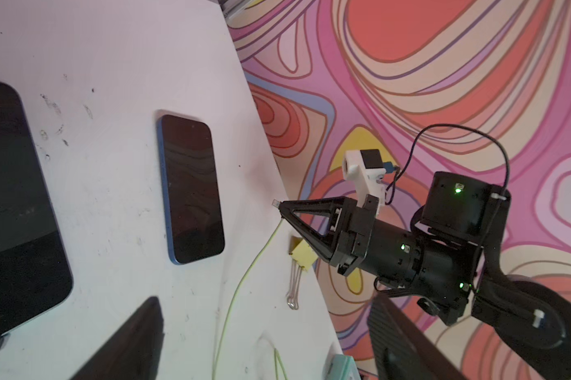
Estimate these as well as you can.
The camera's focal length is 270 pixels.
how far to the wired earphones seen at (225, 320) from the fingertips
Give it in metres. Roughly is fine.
0.23m
